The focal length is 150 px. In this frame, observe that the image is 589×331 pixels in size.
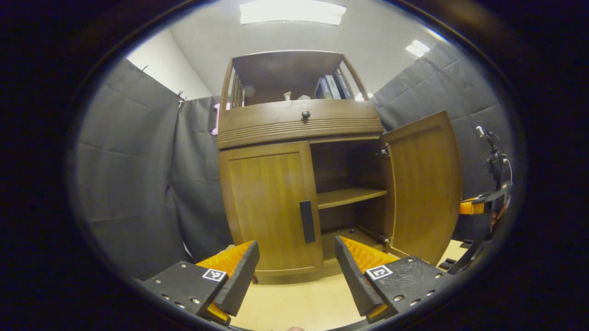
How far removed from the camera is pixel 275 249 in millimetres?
268

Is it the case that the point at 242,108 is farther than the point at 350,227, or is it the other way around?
the point at 350,227

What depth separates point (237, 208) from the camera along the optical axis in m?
0.270

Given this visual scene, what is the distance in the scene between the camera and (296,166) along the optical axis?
0.284m

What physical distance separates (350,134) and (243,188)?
25.8 cm

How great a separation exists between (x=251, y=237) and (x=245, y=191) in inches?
4.42

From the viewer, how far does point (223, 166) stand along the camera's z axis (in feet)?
0.902

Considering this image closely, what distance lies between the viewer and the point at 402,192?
0.812 feet

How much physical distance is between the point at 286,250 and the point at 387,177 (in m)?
0.296

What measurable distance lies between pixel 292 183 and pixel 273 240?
0.143 m

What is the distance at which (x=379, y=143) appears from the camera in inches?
12.34

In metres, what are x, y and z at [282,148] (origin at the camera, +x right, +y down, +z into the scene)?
(-0.024, -0.045, 0.285)

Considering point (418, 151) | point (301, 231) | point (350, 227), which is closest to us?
point (418, 151)

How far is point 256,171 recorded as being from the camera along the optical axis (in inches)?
11.02

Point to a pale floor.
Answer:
(299, 303)

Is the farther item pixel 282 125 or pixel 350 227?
pixel 350 227

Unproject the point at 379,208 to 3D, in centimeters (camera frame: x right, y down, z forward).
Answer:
(22.9, 12.2, 33.5)

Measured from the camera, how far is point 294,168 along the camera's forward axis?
0.283 metres
